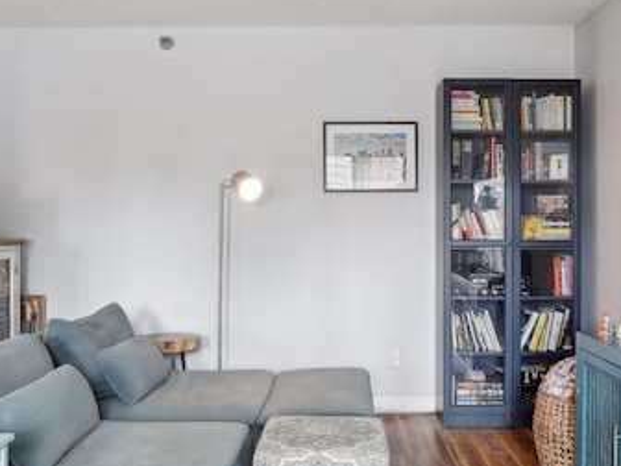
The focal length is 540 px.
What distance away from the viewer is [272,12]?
11.4 ft

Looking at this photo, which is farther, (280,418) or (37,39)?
(37,39)

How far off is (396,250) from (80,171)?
2.26m

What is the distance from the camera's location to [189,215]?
3.79m

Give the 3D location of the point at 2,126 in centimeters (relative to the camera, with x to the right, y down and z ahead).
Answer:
(-213, -74, 384)

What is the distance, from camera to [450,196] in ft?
11.4

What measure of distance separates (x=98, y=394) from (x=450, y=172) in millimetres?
2366

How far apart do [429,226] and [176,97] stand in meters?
1.96

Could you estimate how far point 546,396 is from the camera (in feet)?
8.97

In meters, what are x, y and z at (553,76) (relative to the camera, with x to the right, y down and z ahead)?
(1.68, -1.08, 3.72)

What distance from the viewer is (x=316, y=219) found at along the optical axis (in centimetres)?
376

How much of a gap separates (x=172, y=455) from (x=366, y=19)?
112 inches

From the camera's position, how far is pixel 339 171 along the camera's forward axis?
3736mm

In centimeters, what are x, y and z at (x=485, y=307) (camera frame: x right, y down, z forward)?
(114, 49, 351)

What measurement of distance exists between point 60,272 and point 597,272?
3539 millimetres

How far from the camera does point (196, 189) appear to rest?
3782 mm

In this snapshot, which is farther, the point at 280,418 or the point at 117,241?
the point at 117,241

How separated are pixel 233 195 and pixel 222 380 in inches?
51.4

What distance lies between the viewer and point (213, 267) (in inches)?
148

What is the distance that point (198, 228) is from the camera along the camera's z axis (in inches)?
149
